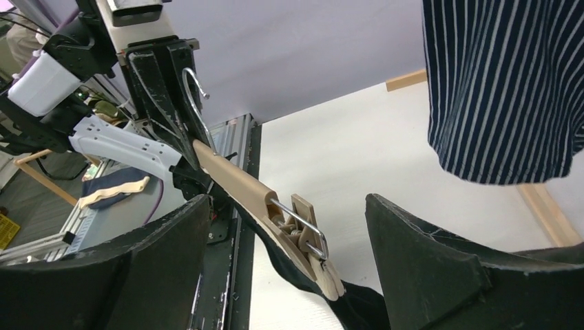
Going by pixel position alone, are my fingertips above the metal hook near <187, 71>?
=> no
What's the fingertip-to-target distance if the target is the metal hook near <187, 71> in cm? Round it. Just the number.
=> 21
